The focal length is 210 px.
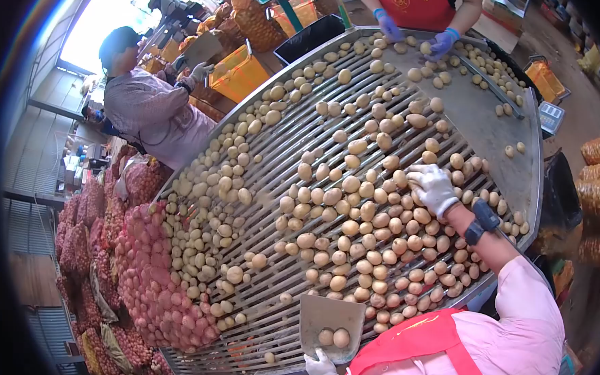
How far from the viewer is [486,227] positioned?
26.7cm

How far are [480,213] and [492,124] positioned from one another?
32.8 cm

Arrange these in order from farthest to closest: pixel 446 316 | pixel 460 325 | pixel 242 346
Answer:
pixel 242 346
pixel 446 316
pixel 460 325

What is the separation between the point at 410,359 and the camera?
0.181m

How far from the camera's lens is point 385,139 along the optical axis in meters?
0.507

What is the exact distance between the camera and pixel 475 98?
41.2 centimetres

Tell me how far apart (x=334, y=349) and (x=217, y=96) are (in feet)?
6.284

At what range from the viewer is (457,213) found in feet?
1.092

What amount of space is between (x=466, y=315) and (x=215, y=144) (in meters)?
0.837

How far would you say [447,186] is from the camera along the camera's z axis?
1.197 feet

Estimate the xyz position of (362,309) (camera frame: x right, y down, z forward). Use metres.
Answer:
(0.145, 0.291, 0.421)

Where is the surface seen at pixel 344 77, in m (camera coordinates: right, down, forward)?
(0.134, -0.351, 0.586)

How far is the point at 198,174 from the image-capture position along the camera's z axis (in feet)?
2.281

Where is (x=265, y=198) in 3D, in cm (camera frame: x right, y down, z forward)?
(-10.4, 3.4, 62.9)

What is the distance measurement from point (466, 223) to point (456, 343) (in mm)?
246

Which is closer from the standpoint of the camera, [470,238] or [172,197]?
[470,238]

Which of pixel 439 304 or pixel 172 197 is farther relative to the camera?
pixel 172 197

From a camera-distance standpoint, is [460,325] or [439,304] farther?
[439,304]

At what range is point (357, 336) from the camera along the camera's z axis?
1.388ft

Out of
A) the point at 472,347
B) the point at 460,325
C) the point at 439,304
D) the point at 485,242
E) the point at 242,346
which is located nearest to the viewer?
the point at 472,347

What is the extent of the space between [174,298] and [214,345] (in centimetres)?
26.8

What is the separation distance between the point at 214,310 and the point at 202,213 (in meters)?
0.343

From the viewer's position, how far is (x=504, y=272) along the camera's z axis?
0.199m
